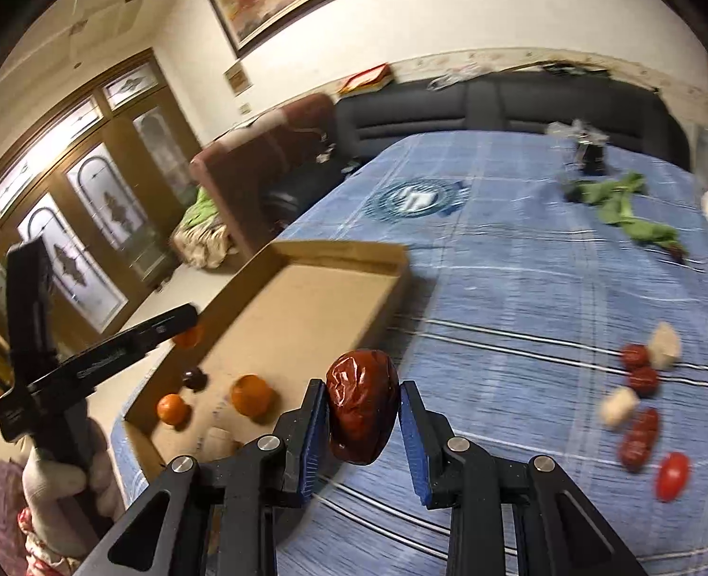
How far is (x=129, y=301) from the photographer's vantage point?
2.456 meters

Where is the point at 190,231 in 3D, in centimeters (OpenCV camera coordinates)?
(-134.5, -48.8, 209.9)

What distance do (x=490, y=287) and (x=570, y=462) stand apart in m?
0.166

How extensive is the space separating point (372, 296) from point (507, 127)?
1158mm

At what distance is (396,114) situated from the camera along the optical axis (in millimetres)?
1257

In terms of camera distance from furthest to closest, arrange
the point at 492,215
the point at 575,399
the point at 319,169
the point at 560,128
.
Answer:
the point at 319,169, the point at 560,128, the point at 492,215, the point at 575,399

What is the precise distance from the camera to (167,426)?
23.5 centimetres

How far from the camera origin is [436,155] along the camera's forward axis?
504 millimetres

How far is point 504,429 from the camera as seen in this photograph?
0.154 m

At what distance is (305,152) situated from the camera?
1564mm

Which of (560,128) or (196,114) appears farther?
(196,114)

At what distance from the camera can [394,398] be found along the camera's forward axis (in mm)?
107

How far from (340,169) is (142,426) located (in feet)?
4.754

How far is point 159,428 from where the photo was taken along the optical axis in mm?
237

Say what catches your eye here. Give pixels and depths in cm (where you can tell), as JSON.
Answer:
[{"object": "dark fruit", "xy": [195, 377], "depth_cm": 25.8}, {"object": "box", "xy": [345, 253], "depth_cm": 31.4}, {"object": "wrinkled red date", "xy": [362, 405], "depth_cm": 10.0}, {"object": "cherry tomato", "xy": [672, 476]}]

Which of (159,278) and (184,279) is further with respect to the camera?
(159,278)

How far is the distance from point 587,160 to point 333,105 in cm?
171.9

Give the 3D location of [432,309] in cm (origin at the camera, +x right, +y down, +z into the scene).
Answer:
(6.9, 1.8, 24.8)
